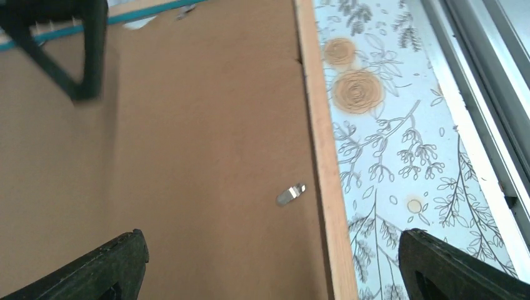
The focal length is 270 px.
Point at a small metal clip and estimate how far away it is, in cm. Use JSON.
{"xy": [291, 194], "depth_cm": 19.9}
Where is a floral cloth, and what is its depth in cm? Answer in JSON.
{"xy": [411, 187], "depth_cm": 18.9}
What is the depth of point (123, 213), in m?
0.228
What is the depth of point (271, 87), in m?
0.234
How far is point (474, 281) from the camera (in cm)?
6.1
